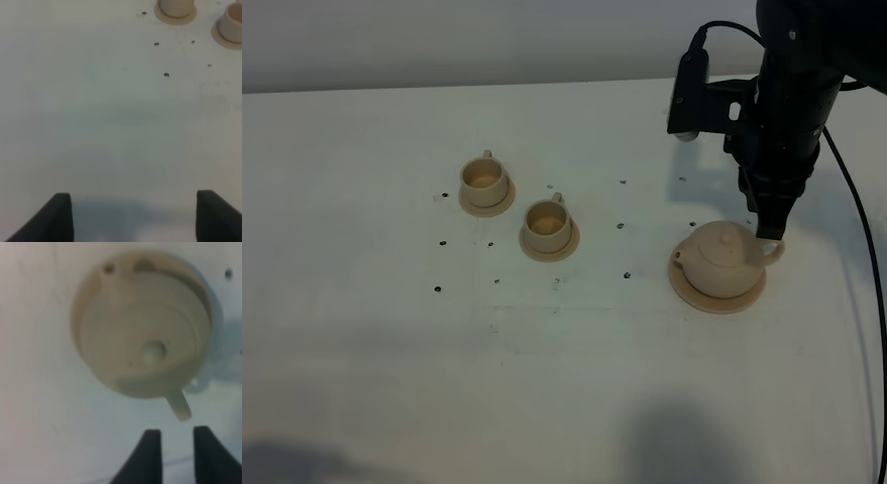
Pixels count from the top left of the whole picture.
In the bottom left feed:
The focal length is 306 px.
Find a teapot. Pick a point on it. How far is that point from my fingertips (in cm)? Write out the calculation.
Where the fingertips would meet: pixel (168, 440), depth ~ 12.0 cm
Teapot: pixel (143, 337), depth ~ 18.3 cm
Ahead = object depth - fingertip depth = 18.3 - 12.0 = 6.3 cm
Right of the fingertips ~ -1.4 cm
Down from the fingertips ~ -4.5 cm
Total distance = sqrt(ahead**2 + right**2 + down**2) = sqrt(6.3**2 + (-1.4)**2 + (-4.5)**2) = 7.9 cm
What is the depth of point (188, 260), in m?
0.234
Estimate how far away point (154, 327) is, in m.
0.185
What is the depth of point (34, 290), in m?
0.229
